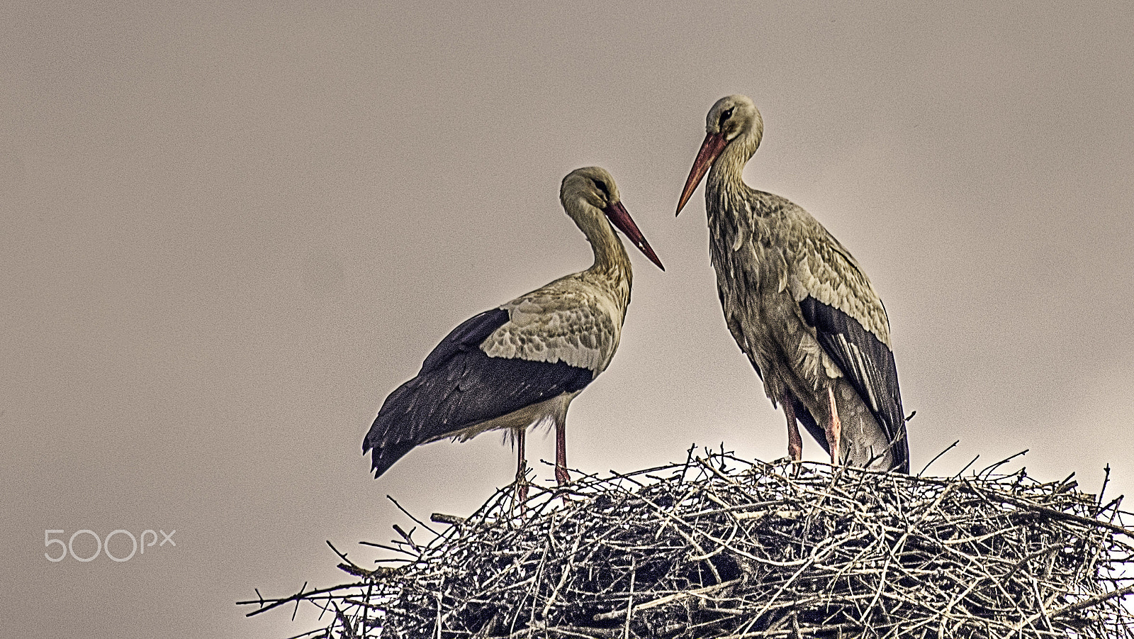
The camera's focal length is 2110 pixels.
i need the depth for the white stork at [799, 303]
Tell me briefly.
Somewhere near 4.0 metres.

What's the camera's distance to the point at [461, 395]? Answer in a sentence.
It's roughly 4.0 metres from the lens.

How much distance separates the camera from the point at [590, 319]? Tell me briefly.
About 4.2 metres from the camera.

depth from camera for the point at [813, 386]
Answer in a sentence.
I'd say 4.1 metres.

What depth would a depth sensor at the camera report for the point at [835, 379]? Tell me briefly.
About 4.1 metres from the camera.

